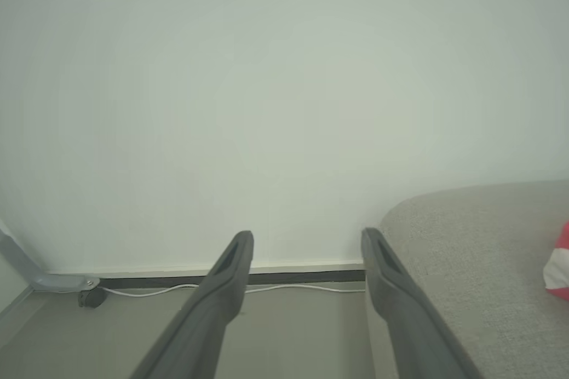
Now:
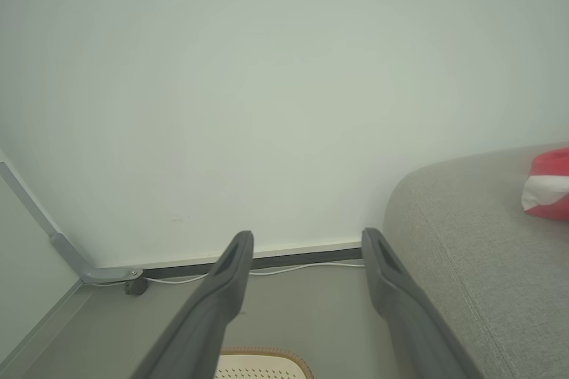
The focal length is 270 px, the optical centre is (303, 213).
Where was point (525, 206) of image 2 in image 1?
[548, 283]
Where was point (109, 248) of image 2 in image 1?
[62, 254]
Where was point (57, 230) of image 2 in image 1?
[4, 231]
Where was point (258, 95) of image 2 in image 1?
[230, 95]
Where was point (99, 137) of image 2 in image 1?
[44, 131]
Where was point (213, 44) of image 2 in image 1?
[176, 30]
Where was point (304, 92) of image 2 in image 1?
[284, 96]
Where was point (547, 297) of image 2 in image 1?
out of view
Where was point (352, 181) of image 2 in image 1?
[337, 199]
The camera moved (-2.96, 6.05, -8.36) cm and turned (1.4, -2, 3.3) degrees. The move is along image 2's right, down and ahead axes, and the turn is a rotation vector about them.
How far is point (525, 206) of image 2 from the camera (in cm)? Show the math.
Same point in image 1: (548, 283)
Lens distortion: too large to triangulate
Depth by eye ≈ 29.6 cm
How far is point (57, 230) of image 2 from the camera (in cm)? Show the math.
Same point in image 1: (4, 231)
Lens distortion: too large to triangulate
Depth by eye ≈ 80.1 cm
